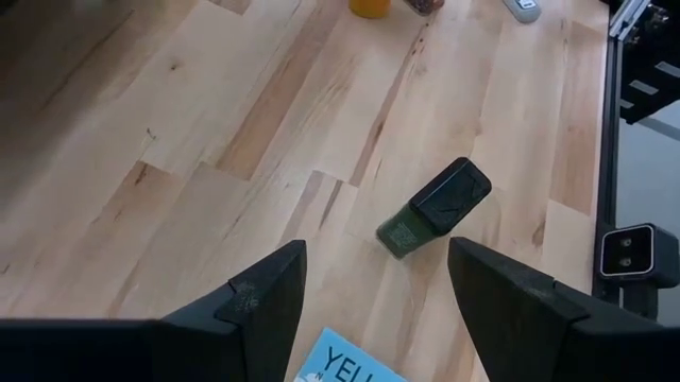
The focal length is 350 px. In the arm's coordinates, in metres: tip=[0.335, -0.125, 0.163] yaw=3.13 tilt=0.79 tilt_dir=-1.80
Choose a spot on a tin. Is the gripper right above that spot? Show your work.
Tin: at (435, 207)
Where the gripper would land: (309, 307)
Gap right in the image ≈ 0.067 m
Gap up in the image ≈ 0.054 m
Image right, in the arm's axes = (cos(yaw), sin(yaw)) = (cos(3.13), sin(3.13)) = (-1.000, 0.012)
Image up, in the arm's axes = (-sin(yaw), cos(yaw)) = (-0.012, -1.000)
Move = gap right * image right + gap up * image up = 0.067 * (-1.000, 0.012) + 0.054 * (-0.012, -1.000) = (-0.068, -0.053) m
Target = tip + move = (0.335, -0.125) + (-0.068, -0.053) = (0.267, -0.178) m
Distance to move = sqrt((-0.068)^2 + (-0.053)^2) = 0.086 m
Lined up (within 0.02 m)? 0.086 >= 0.02, so no
